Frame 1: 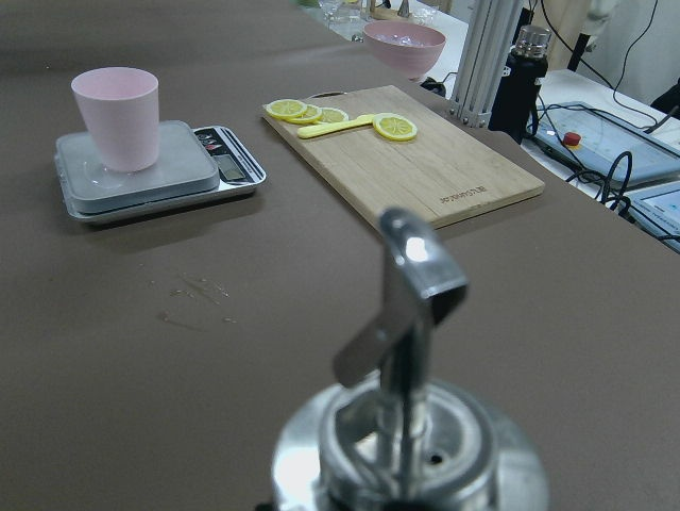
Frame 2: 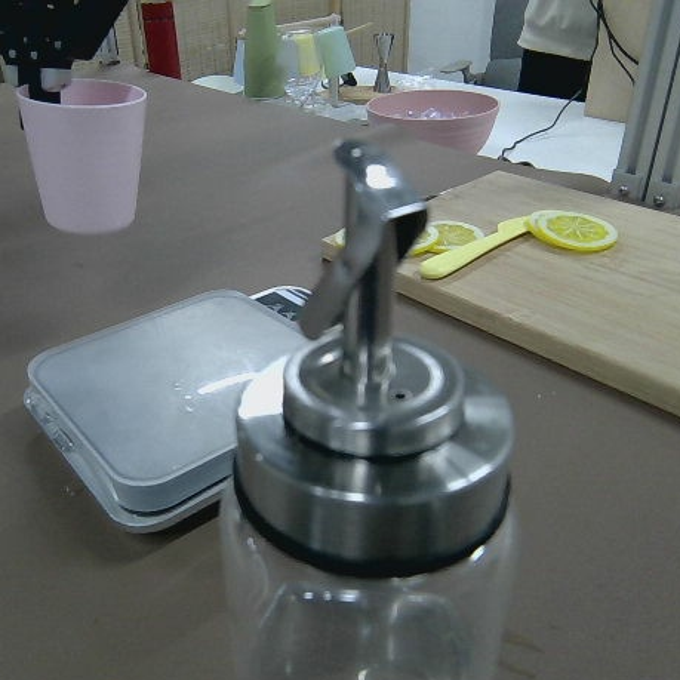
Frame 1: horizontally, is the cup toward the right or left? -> left
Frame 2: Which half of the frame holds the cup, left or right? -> left
